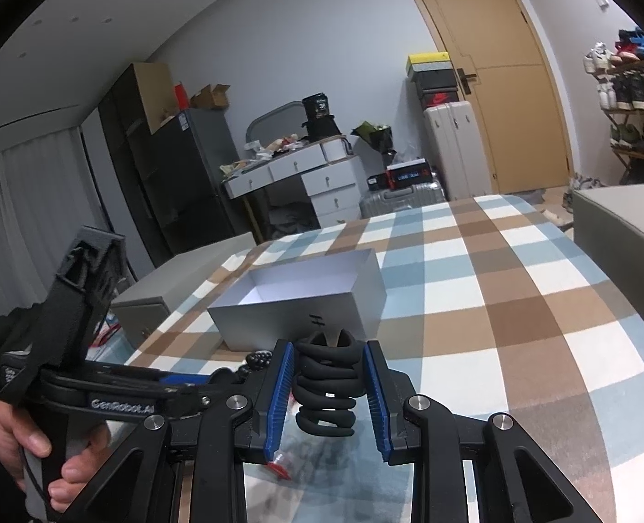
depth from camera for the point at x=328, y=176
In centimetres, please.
175.4 cm
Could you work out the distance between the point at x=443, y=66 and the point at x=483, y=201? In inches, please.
53.5 in
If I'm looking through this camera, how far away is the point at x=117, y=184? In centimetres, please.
238.1 cm
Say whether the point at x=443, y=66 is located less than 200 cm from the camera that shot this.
yes
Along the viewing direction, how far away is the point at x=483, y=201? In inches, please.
20.9 in
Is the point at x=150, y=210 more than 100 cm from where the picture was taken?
yes
